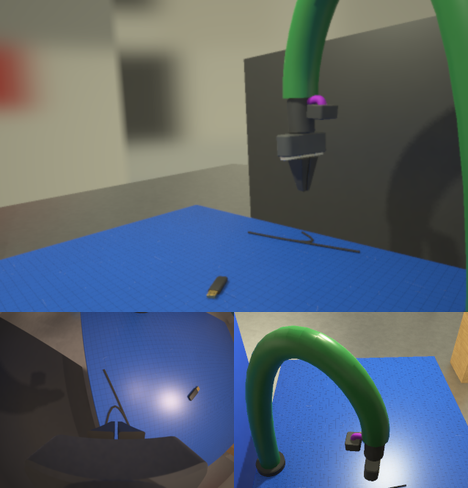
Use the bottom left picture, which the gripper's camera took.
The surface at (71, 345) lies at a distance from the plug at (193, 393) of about 112.8 centimetres.
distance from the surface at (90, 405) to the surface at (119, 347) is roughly 79.6 centimetres
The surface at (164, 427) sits 23.3 centimetres from the camera.
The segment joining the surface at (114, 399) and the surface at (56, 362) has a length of 44.6 centimetres.
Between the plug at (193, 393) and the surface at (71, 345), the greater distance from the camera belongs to the surface at (71, 345).
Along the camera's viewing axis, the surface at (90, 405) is 94.3 centimetres out.
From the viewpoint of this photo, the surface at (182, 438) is 23.7 centimetres away.
